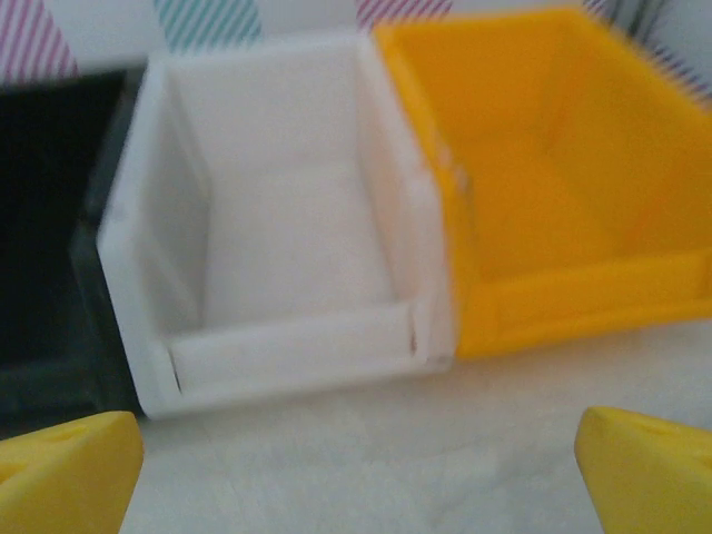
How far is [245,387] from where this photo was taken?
0.552 feet

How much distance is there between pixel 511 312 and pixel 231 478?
129 millimetres

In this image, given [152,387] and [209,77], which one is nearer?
[152,387]

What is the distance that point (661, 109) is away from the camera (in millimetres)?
197

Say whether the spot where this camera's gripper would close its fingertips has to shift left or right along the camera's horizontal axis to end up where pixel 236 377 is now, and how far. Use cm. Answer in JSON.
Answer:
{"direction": "left", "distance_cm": 4.5}

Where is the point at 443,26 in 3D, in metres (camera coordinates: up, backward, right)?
(0.136, -0.244, 0.052)

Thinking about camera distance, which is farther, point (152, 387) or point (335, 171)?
point (335, 171)

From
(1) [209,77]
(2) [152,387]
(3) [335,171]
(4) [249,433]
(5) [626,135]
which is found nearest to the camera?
(2) [152,387]

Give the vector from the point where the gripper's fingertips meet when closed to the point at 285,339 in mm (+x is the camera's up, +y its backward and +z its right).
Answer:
(9, -69, -26)

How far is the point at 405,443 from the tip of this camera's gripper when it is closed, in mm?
96

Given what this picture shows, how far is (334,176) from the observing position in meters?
0.29

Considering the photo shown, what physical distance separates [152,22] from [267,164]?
0.701 ft

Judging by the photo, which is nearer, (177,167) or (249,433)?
(249,433)

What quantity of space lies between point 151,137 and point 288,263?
3.63 inches

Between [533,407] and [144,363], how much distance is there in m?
0.16

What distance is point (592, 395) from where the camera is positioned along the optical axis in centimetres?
18.7

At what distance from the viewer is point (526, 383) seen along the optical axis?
0.629ft

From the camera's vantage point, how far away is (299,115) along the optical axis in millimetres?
264

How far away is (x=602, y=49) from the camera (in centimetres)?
22.8

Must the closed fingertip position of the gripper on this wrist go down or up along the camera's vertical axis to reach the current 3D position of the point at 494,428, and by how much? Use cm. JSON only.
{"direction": "down", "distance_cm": 3.2}

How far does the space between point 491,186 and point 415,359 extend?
0.14 m

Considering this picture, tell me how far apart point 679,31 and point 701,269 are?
33.2 centimetres

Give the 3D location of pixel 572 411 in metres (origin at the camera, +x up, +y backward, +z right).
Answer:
(-0.060, -0.183, 0.093)

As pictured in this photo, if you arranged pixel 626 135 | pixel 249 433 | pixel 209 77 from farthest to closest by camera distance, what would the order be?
pixel 209 77, pixel 626 135, pixel 249 433

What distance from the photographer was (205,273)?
0.24m

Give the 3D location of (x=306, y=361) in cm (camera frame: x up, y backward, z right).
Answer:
(-3.5, -16.7, -1.7)

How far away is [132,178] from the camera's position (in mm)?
172
